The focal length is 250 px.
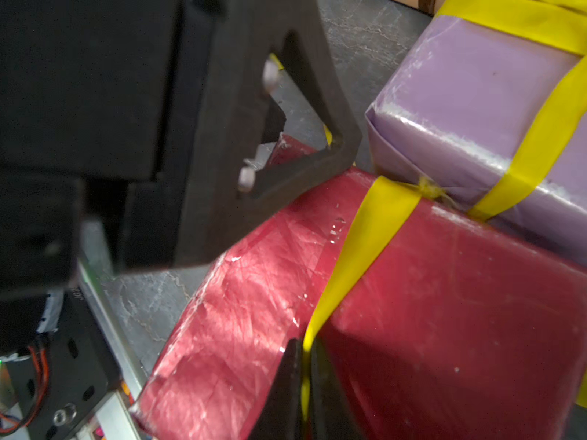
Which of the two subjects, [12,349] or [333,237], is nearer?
[333,237]

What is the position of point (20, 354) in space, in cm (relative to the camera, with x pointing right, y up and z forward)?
(-21.2, -9.7, 20.3)

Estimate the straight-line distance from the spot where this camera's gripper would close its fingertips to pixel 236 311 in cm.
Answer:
3.2

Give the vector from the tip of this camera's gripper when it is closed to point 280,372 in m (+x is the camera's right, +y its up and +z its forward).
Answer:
(-0.008, 0.005, -0.020)

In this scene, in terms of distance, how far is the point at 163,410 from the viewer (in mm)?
102

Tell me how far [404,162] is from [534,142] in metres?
0.048

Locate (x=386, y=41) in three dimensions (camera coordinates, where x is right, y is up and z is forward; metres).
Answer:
(0.080, 0.144, 0.207)

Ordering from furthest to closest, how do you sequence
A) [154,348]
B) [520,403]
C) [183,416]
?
[154,348] > [183,416] > [520,403]

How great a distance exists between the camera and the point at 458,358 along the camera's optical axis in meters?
0.082

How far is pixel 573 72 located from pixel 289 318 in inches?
5.52

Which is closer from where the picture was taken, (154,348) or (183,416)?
(183,416)

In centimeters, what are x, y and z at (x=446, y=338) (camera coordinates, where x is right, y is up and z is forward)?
(5.3, -3.8, 8.3)

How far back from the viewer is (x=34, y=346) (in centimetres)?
20.3

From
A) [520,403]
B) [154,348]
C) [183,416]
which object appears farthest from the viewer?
[154,348]

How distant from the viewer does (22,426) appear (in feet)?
0.638

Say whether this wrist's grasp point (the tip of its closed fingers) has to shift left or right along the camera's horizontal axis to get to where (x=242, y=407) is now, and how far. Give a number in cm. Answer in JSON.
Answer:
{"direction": "left", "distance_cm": 2.3}

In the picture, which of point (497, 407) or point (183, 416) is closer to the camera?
point (497, 407)

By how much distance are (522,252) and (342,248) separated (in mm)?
63

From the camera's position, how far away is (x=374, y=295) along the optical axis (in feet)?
0.299

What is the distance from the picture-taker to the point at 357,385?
0.085 meters

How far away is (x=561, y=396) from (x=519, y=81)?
108 mm

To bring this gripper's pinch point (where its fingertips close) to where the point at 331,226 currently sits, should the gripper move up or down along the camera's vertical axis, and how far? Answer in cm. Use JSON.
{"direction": "up", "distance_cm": 4.6}

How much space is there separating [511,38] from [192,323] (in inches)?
7.07

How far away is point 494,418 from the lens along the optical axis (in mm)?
76

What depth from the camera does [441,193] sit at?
114 millimetres

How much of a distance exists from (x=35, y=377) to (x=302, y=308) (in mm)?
239

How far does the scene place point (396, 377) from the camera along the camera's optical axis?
0.084 meters
